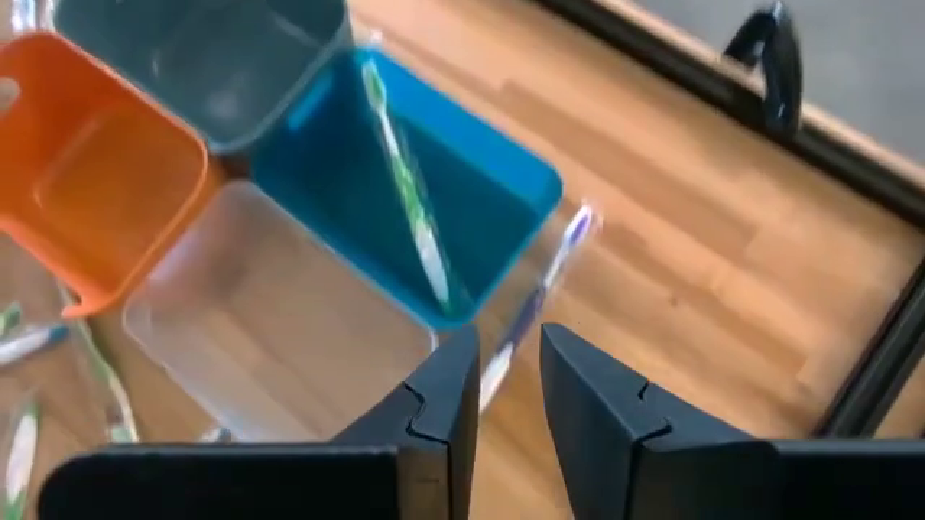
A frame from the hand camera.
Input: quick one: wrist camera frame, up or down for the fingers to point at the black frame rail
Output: down
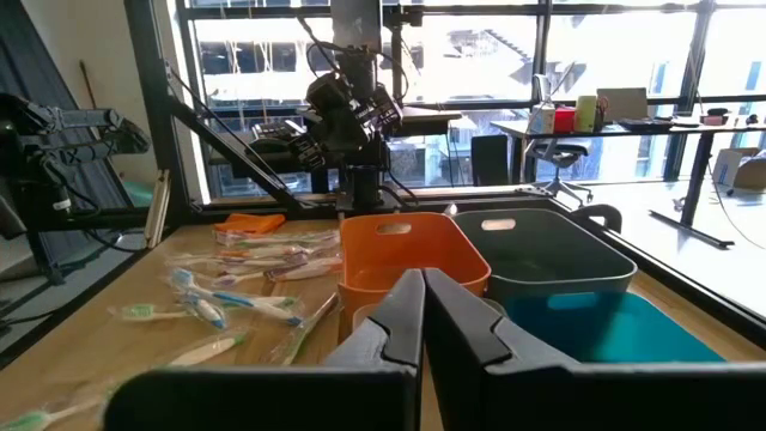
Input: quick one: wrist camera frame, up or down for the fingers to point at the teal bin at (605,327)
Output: down
